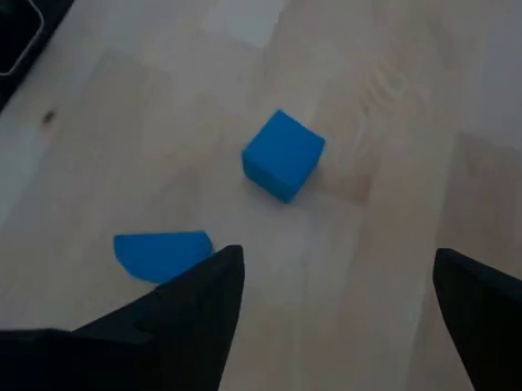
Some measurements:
[INFO] the blue block at (283, 151) along-axis offset from the fingertips: 2.9 inches
[INFO] sideways and up-down fingertip shift to the blue block at (283, 151): left by 0.8 inches; up by 0.7 inches
